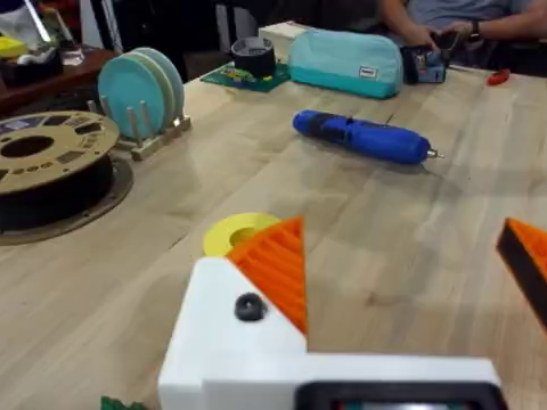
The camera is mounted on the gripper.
In camera coordinates, the spot at pixel (484, 261) has a depth of 0.398 m.
In camera coordinates, the spot at pixel (75, 105) has a depth of 1.259 m.
In camera coordinates, the spot at pixel (67, 244) has a depth of 0.460 m.
